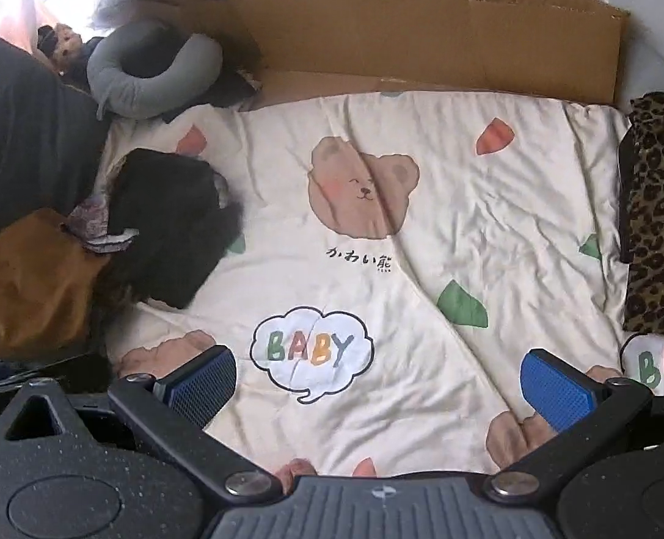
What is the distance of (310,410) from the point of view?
60.1 cm

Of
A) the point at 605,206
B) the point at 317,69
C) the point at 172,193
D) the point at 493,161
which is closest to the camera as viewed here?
the point at 605,206

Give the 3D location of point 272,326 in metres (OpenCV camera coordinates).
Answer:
(-0.090, 0.086, 0.678)

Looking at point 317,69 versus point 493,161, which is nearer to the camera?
point 493,161

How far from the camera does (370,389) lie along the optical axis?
58.3 cm

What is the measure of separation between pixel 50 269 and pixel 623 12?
3.349 ft

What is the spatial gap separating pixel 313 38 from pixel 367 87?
0.502 feet

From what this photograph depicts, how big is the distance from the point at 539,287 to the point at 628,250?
134 millimetres

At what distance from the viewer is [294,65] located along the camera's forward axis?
0.926 meters

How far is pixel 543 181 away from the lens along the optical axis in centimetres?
61.2

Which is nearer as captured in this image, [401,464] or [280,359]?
[401,464]

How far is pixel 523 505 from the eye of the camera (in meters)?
0.053

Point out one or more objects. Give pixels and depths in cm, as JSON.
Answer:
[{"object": "grey neck pillow", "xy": [153, 75], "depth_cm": 86.2}, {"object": "brown garment", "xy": [37, 283], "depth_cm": 69.7}, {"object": "black garment", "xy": [171, 228], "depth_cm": 73.7}, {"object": "cardboard sheet", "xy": [434, 33], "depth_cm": 67.5}]

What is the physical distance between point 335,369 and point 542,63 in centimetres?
57.2

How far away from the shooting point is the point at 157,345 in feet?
2.383

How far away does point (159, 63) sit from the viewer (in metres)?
0.873

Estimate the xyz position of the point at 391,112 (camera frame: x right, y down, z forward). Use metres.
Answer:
(0.101, -0.280, 0.766)

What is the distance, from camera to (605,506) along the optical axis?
4.7 centimetres
